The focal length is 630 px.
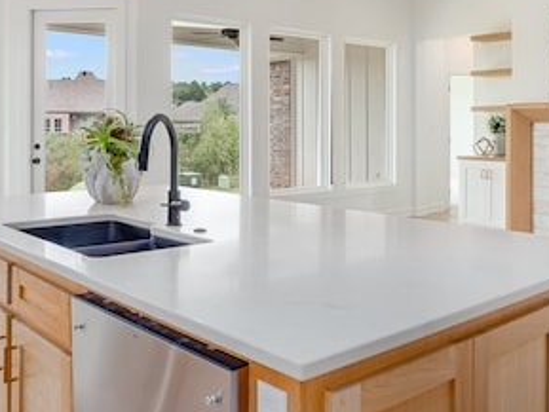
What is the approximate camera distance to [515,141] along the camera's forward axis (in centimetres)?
658

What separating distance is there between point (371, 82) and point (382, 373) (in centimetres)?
719

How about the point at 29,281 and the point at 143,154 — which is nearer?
the point at 29,281

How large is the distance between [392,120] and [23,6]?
15.0 feet

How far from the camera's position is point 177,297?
1.30 meters

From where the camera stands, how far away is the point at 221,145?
6.45 m

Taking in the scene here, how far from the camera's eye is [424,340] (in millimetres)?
1213

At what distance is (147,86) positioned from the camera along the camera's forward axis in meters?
5.52

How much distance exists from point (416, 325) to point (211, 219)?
126 centimetres

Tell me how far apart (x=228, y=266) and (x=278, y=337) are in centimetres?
51

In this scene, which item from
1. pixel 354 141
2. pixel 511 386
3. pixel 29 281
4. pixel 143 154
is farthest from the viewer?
pixel 354 141

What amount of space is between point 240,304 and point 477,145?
6803 mm

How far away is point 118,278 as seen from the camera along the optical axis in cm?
144

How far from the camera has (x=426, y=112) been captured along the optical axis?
27.1 feet

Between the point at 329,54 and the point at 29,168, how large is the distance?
350 cm

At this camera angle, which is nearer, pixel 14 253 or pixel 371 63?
pixel 14 253

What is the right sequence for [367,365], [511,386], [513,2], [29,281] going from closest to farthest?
[367,365] → [511,386] → [29,281] → [513,2]

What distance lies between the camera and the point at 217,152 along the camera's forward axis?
6447 mm

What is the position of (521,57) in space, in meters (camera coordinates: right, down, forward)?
(2.59, -1.56, 6.57)

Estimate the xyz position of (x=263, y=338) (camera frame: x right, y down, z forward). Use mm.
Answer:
(-20, 214, 1066)

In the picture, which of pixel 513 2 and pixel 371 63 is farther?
pixel 371 63

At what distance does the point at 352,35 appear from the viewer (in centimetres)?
735

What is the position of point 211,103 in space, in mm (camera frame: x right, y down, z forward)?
(-644, -1056, 6353)
